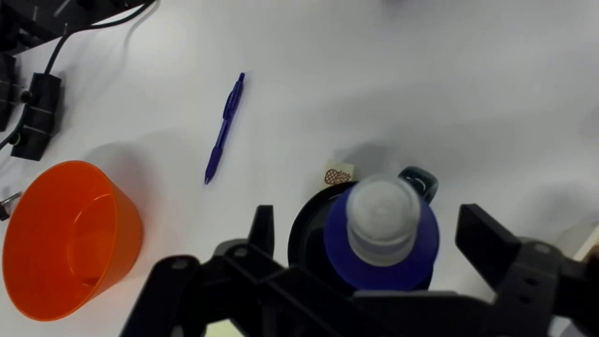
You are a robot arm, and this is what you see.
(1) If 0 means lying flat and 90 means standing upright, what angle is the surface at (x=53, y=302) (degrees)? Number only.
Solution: 67
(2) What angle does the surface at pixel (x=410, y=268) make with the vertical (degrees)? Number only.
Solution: 59
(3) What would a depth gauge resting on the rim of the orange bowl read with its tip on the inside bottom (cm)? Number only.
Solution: 6.0
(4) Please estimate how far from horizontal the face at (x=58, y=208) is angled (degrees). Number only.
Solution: 68
